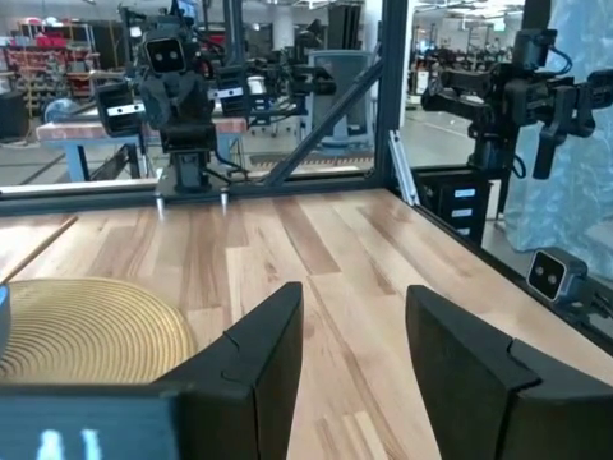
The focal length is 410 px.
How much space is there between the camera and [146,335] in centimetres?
38.1

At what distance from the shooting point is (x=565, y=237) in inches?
76.75

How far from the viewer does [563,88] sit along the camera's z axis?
0.67 metres

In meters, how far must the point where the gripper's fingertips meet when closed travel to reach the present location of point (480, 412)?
0.04

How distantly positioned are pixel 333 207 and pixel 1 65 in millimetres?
4941

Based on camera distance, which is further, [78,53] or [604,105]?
[78,53]

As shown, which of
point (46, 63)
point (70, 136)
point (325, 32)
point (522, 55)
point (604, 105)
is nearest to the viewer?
point (604, 105)

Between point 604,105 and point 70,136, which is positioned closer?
point 604,105

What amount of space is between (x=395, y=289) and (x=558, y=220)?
1.89m

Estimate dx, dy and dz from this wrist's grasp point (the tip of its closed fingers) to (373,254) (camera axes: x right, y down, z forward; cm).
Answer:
(7.3, 1.2, 42.6)

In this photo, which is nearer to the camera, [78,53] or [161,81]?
[161,81]

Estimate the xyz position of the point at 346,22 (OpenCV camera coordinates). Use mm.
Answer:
(379, -1934, 3842)

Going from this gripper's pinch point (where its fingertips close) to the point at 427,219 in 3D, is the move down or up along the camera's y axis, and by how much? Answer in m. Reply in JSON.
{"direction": "up", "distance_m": 0.037}

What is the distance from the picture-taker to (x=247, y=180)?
2.516ft

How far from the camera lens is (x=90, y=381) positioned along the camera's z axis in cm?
33.0

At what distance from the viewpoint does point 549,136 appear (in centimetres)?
70.7

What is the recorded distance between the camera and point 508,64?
758mm

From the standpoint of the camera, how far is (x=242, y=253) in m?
0.55

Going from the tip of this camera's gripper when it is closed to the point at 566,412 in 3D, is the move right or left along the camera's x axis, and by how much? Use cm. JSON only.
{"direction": "right", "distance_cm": 1.6}

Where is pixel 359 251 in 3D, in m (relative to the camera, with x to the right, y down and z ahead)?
(0.071, 0.028, 0.548)

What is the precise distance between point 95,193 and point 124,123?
26.6 cm

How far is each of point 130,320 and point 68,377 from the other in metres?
0.08

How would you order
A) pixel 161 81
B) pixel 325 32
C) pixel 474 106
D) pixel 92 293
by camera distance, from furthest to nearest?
pixel 325 32
pixel 474 106
pixel 161 81
pixel 92 293

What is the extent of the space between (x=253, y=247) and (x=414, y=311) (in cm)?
47.7

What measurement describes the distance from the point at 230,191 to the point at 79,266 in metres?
0.29

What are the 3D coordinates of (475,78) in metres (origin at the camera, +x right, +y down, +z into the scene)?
(0.348, -0.311, 0.833)

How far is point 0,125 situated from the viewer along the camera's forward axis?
4334 millimetres
